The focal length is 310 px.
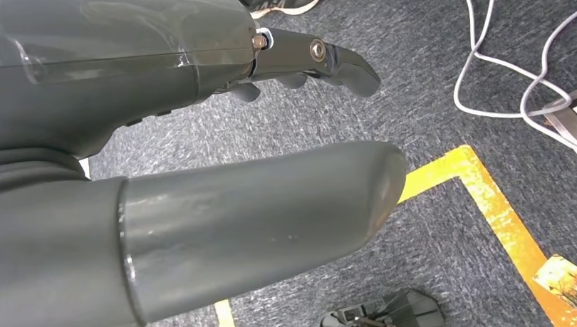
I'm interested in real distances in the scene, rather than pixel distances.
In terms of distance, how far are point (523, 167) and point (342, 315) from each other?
38.8cm

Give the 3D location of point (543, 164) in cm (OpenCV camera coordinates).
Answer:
(38.9, 0.1, 46.2)

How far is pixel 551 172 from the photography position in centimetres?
45.5

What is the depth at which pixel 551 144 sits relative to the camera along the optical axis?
1.514 feet

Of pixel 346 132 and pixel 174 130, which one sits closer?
pixel 346 132

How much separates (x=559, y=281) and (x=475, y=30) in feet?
1.397

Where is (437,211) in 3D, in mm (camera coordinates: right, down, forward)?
(255, 83, 522)

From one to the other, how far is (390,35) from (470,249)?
439mm

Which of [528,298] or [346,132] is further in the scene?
[346,132]

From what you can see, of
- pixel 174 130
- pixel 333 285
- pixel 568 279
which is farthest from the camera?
pixel 174 130

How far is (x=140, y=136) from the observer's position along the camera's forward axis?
3.323 feet

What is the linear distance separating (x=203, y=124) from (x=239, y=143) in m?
0.158

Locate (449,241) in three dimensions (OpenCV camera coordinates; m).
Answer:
(0.267, 0.128, 0.504)

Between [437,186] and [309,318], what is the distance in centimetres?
34.9

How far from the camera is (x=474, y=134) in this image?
51.8cm

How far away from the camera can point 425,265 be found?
20.22 inches

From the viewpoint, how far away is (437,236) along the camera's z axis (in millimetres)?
514

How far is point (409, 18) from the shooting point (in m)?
0.624

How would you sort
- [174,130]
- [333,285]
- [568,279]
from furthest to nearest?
1. [174,130]
2. [333,285]
3. [568,279]

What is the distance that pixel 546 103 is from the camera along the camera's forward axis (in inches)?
18.52

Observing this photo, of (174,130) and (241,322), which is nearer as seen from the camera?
(241,322)

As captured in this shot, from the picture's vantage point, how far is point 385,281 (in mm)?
540

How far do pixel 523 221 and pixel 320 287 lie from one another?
35.9cm
